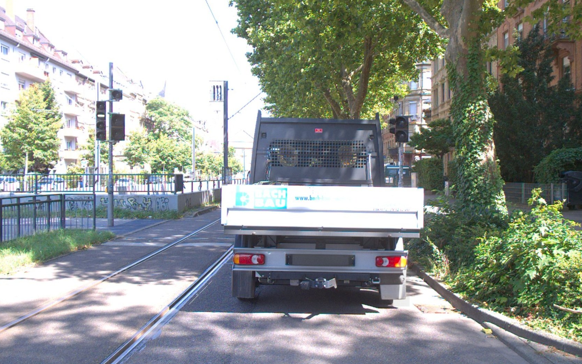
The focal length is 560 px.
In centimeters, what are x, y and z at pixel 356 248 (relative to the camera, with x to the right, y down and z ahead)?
(82, 80, 699)

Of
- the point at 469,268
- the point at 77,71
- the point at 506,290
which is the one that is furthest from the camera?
the point at 77,71

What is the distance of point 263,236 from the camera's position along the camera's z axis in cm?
599

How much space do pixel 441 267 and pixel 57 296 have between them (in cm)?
531

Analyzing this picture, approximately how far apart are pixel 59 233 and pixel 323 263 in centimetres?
862

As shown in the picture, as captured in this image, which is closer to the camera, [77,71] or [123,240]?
[123,240]

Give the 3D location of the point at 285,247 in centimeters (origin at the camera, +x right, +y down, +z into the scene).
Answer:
(-6, 78, 702)

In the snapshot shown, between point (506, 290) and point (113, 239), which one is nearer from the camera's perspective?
point (506, 290)

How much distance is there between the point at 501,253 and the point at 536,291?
1.12 m

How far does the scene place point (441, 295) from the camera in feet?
23.6

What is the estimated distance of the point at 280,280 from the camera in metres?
6.86

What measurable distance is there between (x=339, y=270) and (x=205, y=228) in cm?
1082

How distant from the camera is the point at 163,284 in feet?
25.9

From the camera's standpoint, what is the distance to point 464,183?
10669 mm

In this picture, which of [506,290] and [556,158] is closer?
[506,290]

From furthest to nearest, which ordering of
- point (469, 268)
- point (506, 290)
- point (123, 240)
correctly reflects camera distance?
1. point (123, 240)
2. point (469, 268)
3. point (506, 290)

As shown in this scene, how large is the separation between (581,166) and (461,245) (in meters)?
16.3

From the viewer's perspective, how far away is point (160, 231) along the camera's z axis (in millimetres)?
15213

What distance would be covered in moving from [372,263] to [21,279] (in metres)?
5.22

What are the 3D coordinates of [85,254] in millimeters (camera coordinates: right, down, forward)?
(-3911, 1321, 10836)

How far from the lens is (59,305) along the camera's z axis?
6803 millimetres

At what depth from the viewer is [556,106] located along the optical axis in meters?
26.2

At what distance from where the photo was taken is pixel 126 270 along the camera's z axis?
30.2 ft
